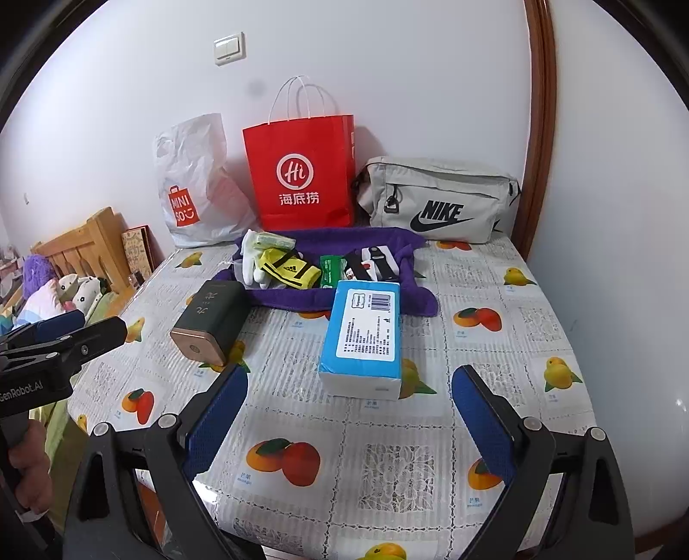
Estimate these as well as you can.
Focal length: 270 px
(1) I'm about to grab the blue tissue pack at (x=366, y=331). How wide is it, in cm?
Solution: 8.7
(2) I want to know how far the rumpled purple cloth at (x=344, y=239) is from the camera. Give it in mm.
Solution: 559
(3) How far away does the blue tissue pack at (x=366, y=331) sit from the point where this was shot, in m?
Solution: 0.308
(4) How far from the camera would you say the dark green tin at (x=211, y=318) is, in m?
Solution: 0.328
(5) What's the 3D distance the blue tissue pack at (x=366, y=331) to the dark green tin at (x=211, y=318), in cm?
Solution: 21.0
